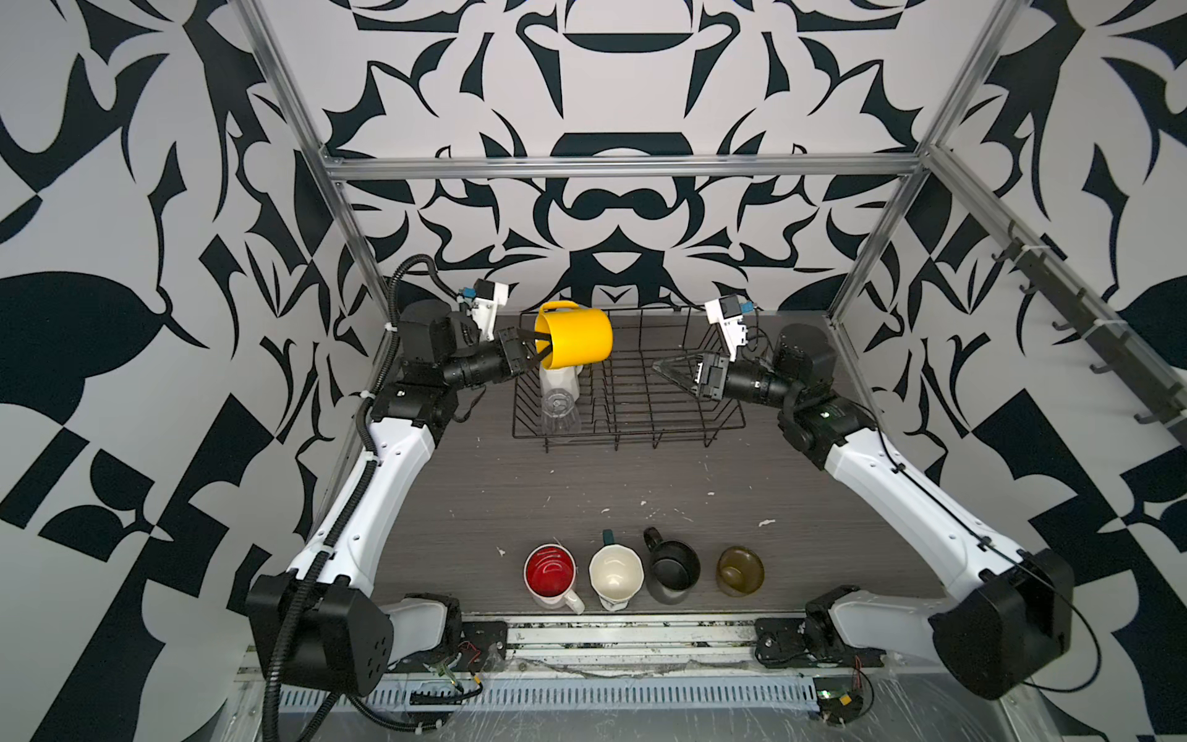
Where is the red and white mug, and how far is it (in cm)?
(549, 569), 81.5 cm
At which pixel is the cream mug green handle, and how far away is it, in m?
(617, 573), 0.810 m
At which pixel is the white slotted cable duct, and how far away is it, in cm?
(706, 690), 71.8 cm
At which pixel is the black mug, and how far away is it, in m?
(675, 565), 0.830 m
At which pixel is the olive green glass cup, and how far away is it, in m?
(740, 569), 0.822 m
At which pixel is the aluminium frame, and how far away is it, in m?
(925, 159), 0.918 m
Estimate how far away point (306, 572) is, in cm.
40.6
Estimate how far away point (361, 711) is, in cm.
68.5
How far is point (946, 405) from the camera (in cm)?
89.4
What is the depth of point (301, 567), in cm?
40.9
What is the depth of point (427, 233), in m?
1.084
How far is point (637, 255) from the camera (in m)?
1.146
